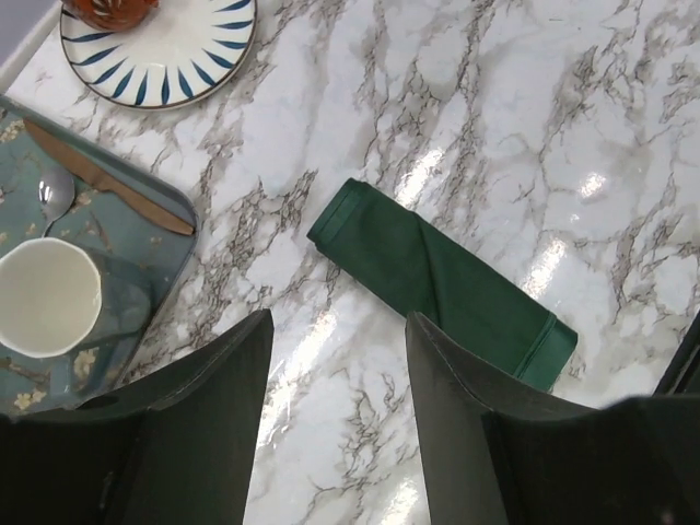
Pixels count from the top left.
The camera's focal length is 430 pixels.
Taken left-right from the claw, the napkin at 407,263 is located 55 mm right.
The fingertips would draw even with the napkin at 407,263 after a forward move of 169 mm.
